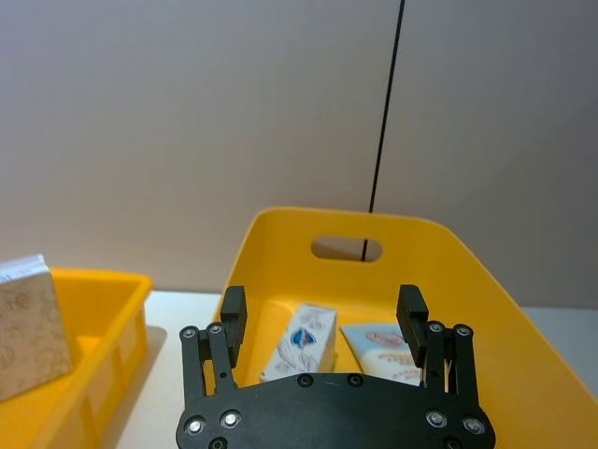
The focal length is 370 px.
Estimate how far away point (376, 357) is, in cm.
33.9
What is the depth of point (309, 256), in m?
0.416
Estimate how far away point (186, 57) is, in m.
0.343
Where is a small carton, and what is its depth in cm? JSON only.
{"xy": [34, 346], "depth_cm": 28.6}
